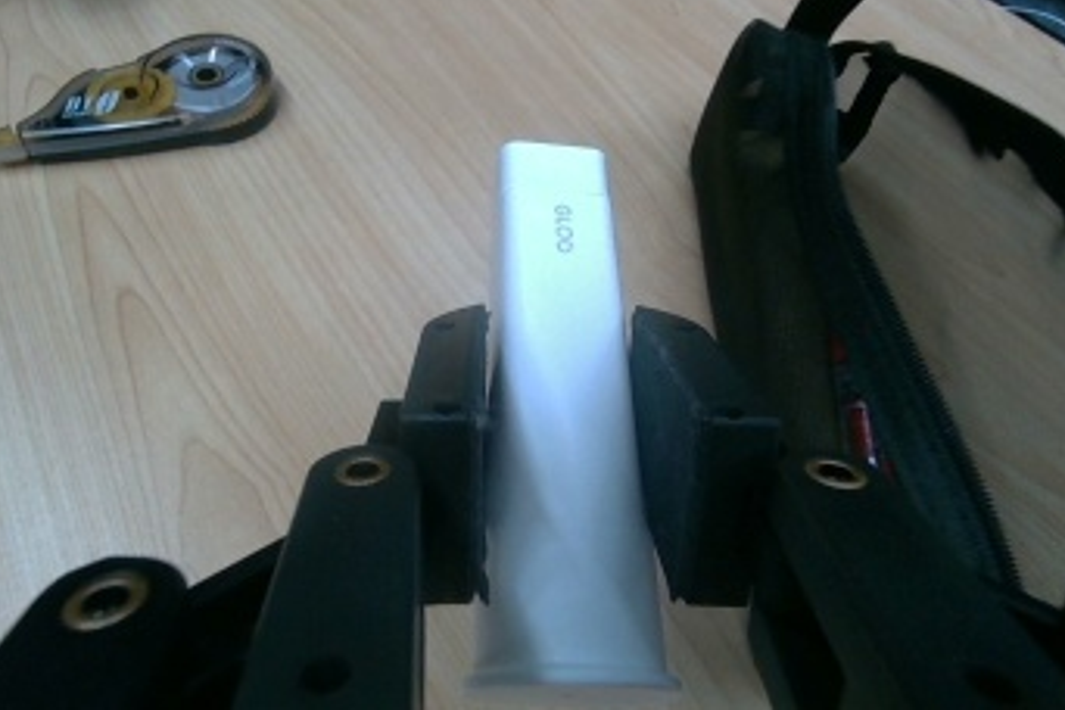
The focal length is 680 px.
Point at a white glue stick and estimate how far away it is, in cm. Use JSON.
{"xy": [555, 415], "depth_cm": 9.5}
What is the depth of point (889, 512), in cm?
6.4
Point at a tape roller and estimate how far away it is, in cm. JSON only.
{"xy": [144, 98], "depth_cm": 24.2}
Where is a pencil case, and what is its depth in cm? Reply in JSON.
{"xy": [836, 253], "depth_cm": 14.6}
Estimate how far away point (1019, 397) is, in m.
0.227
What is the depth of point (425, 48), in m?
0.299
